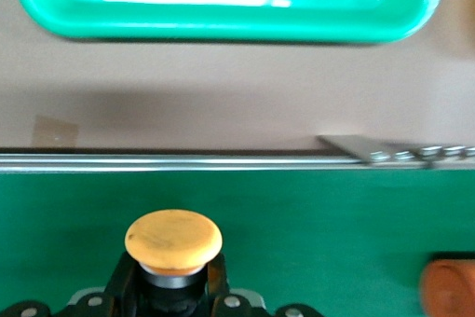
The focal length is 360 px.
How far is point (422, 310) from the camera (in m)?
0.23
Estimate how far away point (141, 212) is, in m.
0.19
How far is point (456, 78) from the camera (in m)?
0.26
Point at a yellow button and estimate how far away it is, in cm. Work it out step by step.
Position in the image: (172, 242)
Edge pixels: (125, 242), (221, 242)
Size in the image = 221 − 125 = 96 px
Real size ≈ 3.7 cm
Depth = focal length × real size ÷ size in the image = 360 × 3.7 ÷ 96 = 13.9 cm
